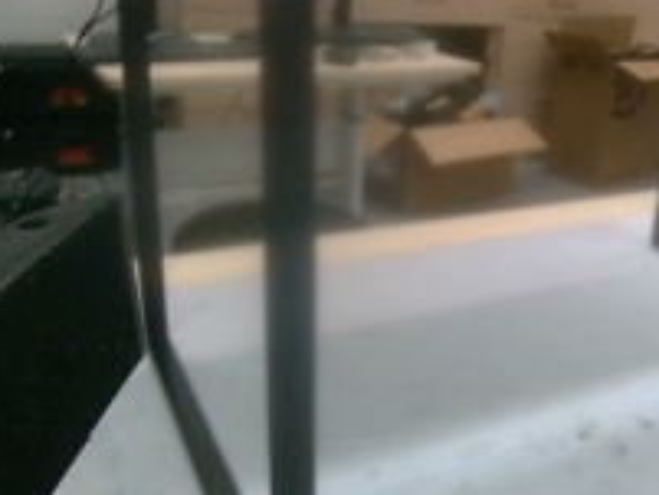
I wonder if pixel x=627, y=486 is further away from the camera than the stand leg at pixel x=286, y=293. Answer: yes
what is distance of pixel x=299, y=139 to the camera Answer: 5.9 inches
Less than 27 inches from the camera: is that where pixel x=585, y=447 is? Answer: yes
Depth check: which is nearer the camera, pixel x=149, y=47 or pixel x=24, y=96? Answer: pixel x=149, y=47
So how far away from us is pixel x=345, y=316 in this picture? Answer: 15.7 inches
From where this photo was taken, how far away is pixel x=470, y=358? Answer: 14.1 inches
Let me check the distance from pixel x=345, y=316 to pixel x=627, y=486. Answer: 6.9 inches
